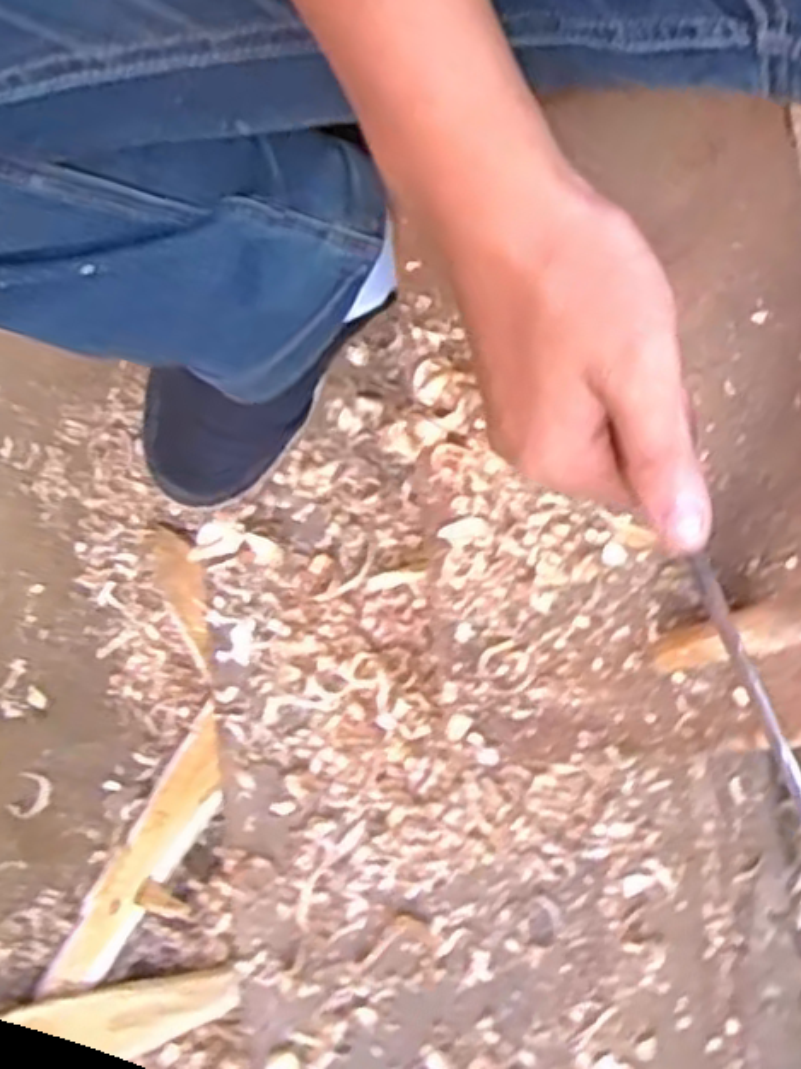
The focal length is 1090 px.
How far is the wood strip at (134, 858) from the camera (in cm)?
81.0
